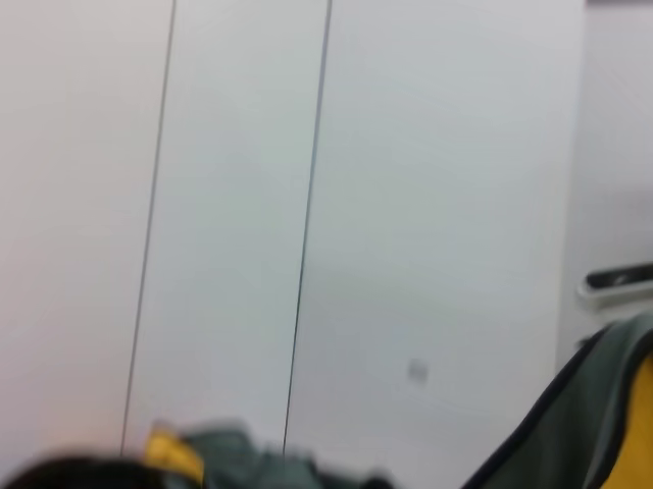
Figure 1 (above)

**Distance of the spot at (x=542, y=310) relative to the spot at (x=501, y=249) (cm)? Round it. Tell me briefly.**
About 11 cm, straight-line.

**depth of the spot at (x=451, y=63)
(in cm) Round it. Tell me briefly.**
About 94 cm.

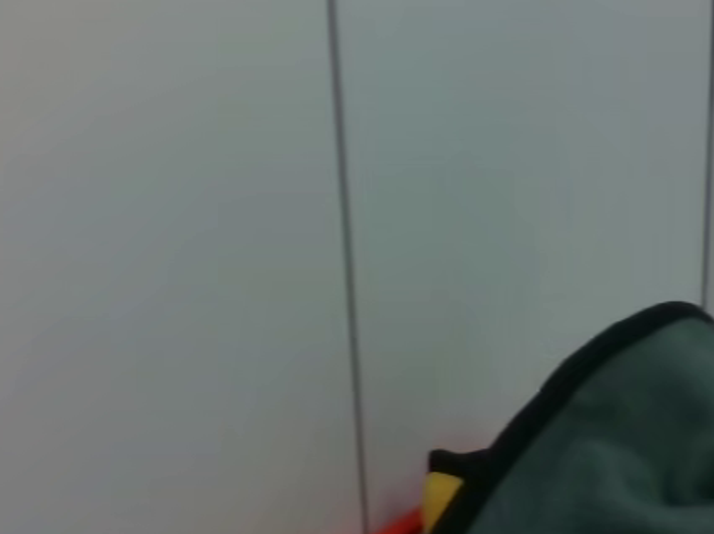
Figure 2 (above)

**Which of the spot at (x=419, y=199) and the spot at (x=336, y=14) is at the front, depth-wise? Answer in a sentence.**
I'd say the spot at (x=336, y=14).

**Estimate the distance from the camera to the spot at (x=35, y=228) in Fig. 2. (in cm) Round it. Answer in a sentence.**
That's 28 cm.

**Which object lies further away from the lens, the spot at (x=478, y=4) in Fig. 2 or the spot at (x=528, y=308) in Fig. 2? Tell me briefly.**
Farther: the spot at (x=528, y=308) in Fig. 2

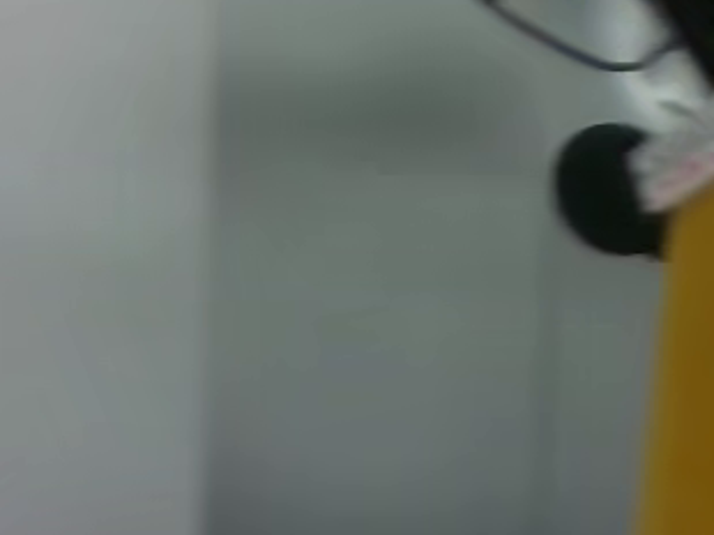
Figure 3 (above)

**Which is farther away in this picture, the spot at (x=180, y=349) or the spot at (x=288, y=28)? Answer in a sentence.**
The spot at (x=288, y=28) is the farther one.

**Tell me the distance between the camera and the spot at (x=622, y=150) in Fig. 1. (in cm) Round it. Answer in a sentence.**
The depth is 138 cm.

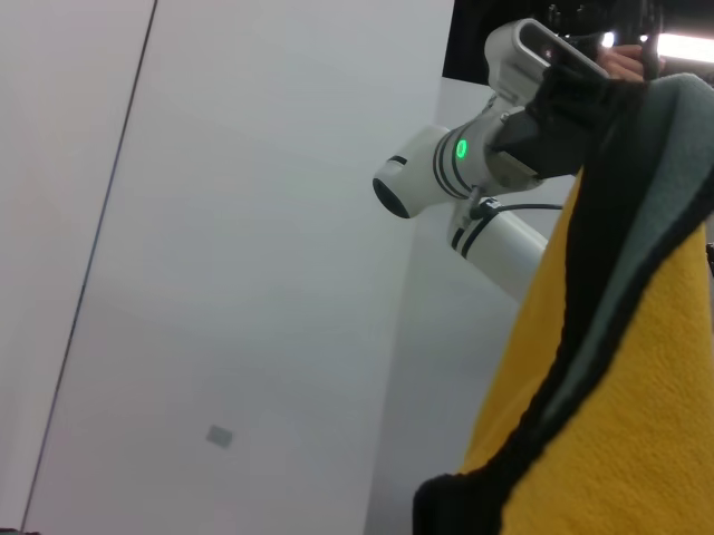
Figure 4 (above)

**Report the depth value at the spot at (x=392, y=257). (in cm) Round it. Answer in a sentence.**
The depth is 88 cm.

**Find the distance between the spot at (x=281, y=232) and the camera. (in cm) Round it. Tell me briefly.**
About 85 cm from the camera.

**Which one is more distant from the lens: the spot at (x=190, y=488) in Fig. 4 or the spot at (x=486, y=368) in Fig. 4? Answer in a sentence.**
The spot at (x=486, y=368) in Fig. 4 is the farther one.

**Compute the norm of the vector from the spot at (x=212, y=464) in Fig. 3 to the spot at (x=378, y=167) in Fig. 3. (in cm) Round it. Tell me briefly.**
Somewhere around 33 cm.

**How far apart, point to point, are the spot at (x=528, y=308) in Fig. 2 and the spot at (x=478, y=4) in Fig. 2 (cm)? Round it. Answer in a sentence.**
My estimate is 16 cm.

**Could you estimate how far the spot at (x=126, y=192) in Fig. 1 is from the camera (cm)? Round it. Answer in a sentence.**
It's roughly 61 cm from the lens.

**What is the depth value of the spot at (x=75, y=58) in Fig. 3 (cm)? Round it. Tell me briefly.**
84 cm.

